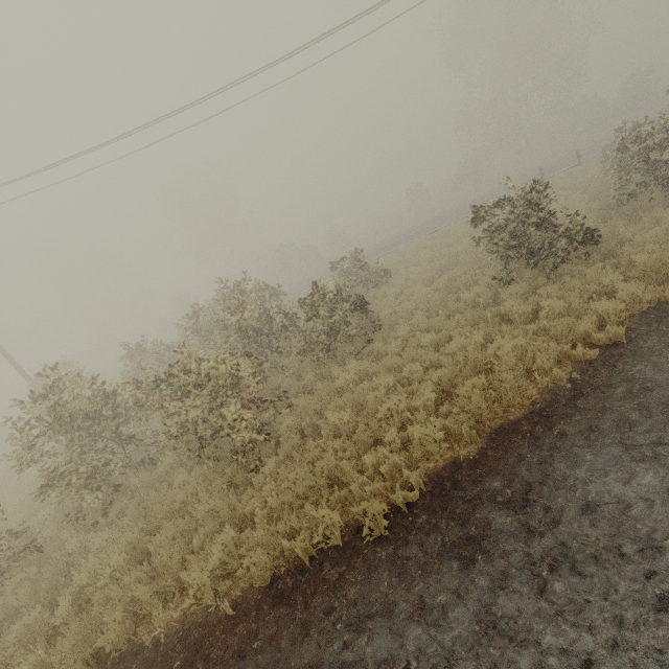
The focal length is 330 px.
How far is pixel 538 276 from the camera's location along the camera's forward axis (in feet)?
32.7

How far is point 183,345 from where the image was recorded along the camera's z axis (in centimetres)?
775

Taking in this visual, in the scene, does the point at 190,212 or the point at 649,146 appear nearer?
the point at 649,146

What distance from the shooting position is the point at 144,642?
201 inches

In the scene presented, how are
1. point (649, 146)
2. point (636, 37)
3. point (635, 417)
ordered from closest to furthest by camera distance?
1. point (635, 417)
2. point (649, 146)
3. point (636, 37)

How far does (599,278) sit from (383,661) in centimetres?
895

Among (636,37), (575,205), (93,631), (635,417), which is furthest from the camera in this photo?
(636,37)

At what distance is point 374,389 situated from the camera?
27.8ft

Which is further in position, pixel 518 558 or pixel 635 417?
pixel 635 417

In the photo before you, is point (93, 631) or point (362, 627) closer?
point (362, 627)

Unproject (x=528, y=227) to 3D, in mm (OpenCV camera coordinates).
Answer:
(5457, -3015, 9414)

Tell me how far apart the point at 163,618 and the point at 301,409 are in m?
4.36

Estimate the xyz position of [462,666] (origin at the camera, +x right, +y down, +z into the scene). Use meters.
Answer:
(1.30, 3.36, 3.39)

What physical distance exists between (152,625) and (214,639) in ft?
4.61

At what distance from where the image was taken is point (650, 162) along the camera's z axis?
409 inches

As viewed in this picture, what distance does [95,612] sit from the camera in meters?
5.72

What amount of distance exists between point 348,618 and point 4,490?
1608cm

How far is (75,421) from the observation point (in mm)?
8195

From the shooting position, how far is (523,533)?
421cm

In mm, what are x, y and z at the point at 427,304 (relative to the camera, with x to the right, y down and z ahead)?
(3185, -1026, 11516)

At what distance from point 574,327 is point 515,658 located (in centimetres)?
556
